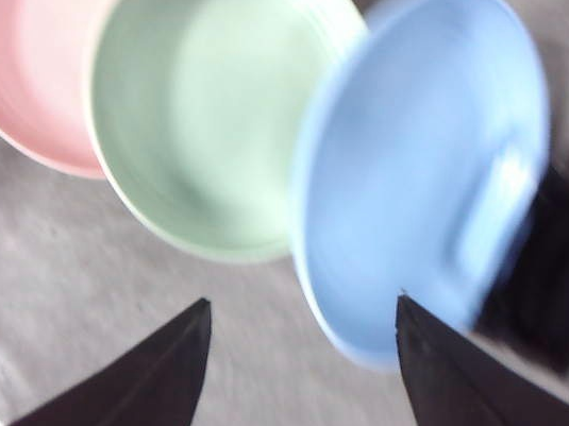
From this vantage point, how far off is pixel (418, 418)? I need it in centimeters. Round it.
Close to 10 cm.

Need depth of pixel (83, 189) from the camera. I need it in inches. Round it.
Estimated at 17 in.

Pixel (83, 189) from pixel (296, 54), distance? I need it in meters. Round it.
roughly 0.24 m

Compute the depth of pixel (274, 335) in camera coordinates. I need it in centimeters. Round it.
Pixel (274, 335) sits about 36 cm away.

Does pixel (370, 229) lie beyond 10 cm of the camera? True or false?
true

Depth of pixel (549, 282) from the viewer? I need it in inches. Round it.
It's 12 in away.

